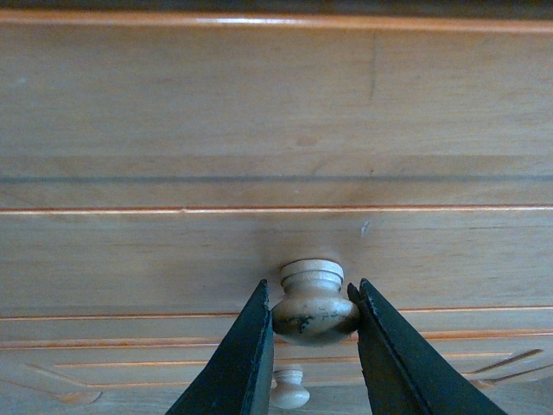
What gripper opening do I need for the knob? Round it. 2 cm.
How far back from the lens is the knob? Round it. 8 cm.
